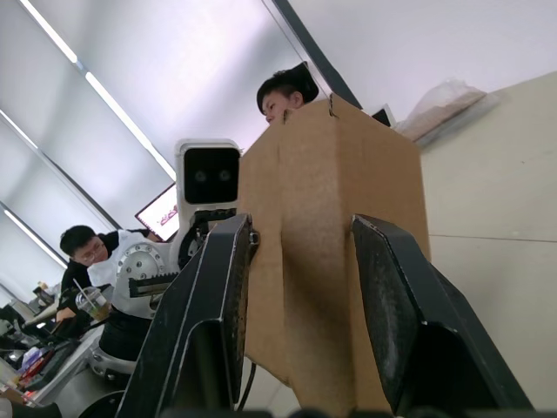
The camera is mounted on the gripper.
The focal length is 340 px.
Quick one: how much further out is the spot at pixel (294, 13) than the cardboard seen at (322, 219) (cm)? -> 108.4 cm
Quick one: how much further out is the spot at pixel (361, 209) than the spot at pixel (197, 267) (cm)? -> 3.3 cm
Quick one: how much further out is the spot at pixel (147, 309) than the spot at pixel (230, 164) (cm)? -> 6.8 cm
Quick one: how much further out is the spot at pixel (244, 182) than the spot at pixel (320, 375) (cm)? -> 7.2 cm
